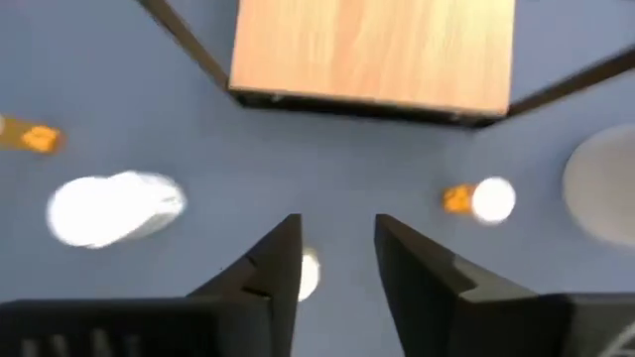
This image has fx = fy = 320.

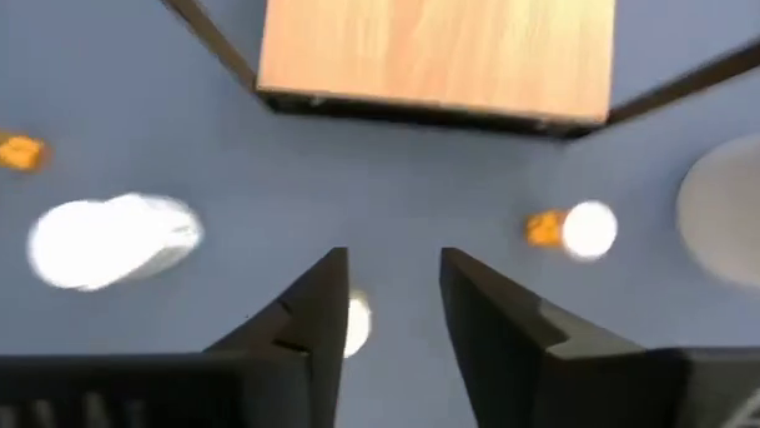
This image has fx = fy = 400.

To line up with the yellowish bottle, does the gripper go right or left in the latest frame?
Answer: left
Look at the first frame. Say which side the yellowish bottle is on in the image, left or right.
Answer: left
